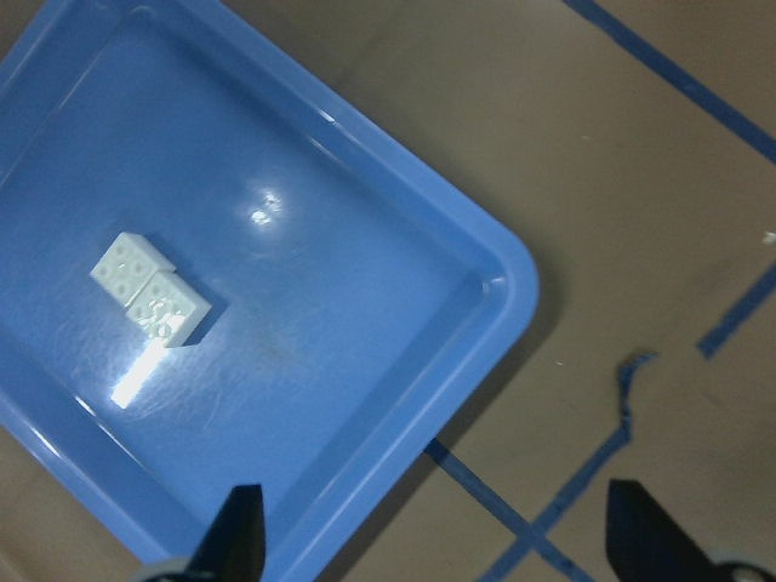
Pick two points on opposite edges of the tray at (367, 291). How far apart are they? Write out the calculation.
Real span ≈ 26.3 cm
Opposite edges: (47, 465), (339, 98)
Span in the image = √((339 - 47)² + (465 - 98)²) = 469 px
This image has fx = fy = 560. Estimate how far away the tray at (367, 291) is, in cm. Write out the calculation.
Distance = focal length · real span / span in the image = 560 · 26.3 / 469 = 31.4 cm
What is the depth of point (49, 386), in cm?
35.0
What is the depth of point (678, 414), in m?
0.295
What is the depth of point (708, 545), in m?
0.292
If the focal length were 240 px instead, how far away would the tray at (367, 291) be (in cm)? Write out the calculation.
Distance = focal length · real span / span in the image = 240 · 26.3 / 469 = 13.5 cm
